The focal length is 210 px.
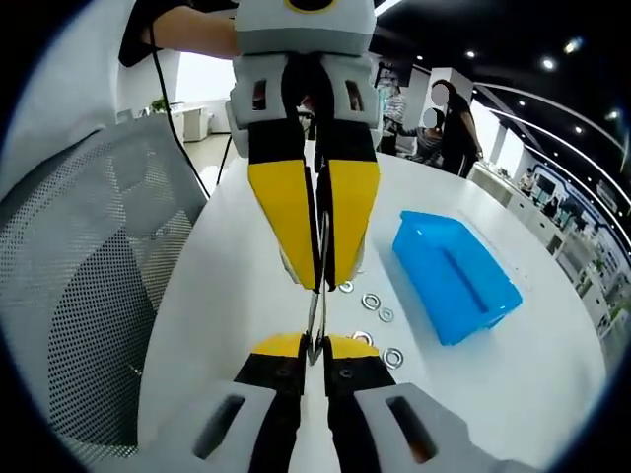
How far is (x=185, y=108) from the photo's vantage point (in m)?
2.951

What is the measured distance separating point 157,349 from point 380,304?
20.6cm

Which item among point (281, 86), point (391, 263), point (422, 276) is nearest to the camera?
point (281, 86)

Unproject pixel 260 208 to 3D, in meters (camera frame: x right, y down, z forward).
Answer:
(-0.081, -0.047, 0.293)

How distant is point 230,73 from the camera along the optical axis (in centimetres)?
293.0

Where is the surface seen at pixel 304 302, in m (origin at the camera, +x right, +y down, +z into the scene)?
(-0.011, 0.055, 0.181)

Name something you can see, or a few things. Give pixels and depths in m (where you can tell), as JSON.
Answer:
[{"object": "washers", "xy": [372, 301], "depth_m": 0.194}, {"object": "thin tweezers", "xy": [315, 313]}]

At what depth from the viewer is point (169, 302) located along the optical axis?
0.148 meters

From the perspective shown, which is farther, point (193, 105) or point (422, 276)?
point (193, 105)

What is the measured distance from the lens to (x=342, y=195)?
0.073m

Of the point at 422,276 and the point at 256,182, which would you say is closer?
the point at 256,182

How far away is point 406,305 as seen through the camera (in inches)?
7.65

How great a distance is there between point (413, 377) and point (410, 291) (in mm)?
102

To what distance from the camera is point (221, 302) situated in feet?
0.537

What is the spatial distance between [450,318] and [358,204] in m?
0.158

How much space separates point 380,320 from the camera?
0.176 metres

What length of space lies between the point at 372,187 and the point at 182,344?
16.8cm

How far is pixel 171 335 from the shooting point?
125mm
